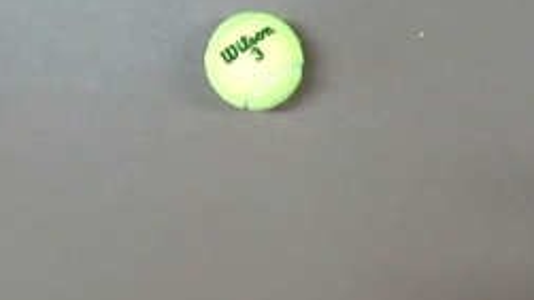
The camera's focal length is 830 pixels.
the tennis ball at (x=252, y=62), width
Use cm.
6.7 cm
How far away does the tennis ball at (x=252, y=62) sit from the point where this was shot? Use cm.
55.9 cm
